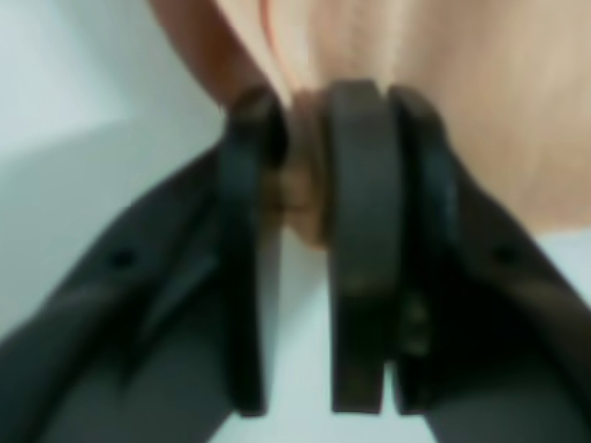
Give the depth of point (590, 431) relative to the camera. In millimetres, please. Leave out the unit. 63
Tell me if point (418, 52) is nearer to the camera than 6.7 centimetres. No
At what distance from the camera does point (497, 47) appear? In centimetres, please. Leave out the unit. 12.3
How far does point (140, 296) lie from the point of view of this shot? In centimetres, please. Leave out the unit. 8.1
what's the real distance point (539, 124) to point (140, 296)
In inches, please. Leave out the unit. 3.0
